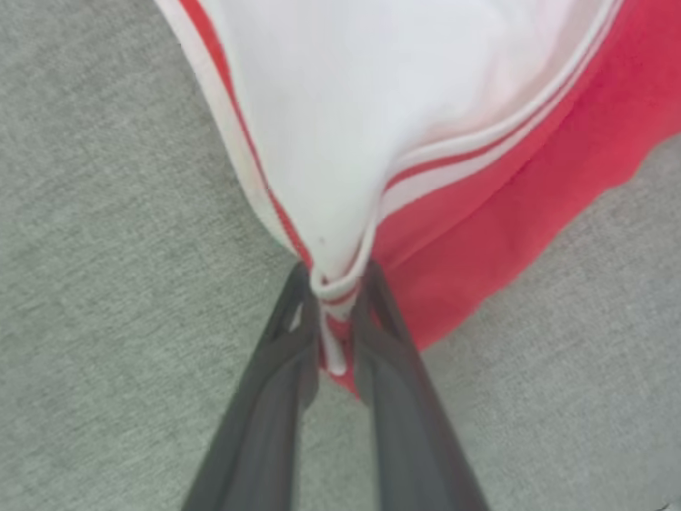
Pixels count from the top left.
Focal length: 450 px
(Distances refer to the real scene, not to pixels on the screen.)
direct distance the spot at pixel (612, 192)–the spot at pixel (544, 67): 4.1 cm
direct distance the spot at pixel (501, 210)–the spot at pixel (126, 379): 11.1 cm
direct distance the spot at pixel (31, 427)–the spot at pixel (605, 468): 17.5 cm
